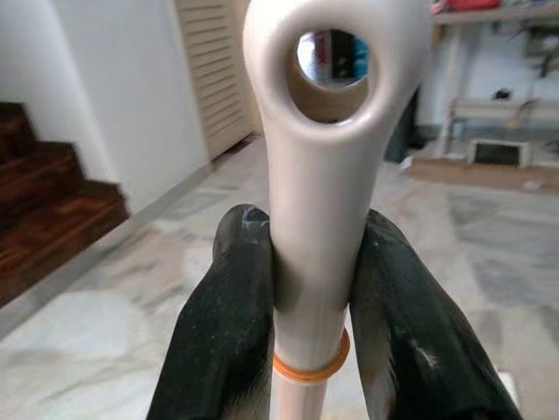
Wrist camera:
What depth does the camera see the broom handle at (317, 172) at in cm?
6.5 centimeters
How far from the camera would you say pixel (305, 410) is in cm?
12.3 centimeters
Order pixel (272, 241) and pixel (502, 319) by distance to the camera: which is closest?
pixel (272, 241)
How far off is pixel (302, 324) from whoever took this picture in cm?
9.3 centimeters
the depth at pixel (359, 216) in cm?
7.5 centimeters
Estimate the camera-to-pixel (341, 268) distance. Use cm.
8.1 centimeters
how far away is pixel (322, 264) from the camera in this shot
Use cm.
7.9 centimeters
